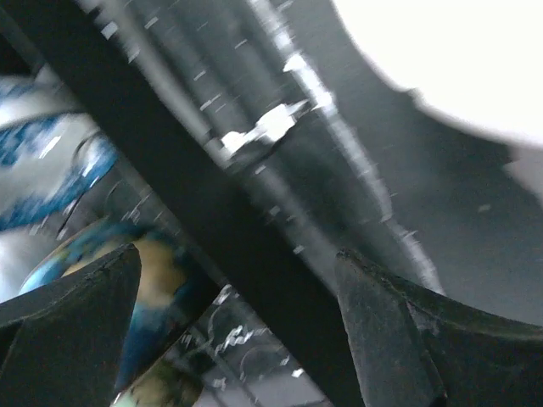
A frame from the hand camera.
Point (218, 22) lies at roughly 177 mm from the camera.
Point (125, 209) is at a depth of 265 mm.
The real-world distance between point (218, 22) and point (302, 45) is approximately 45 mm.
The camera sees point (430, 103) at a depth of 152 mm.
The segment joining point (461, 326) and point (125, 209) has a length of 243 mm.
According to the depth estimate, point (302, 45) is 164 mm from the camera.
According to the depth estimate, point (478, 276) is 173 mm from the camera.
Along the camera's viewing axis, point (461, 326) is 69 mm out.
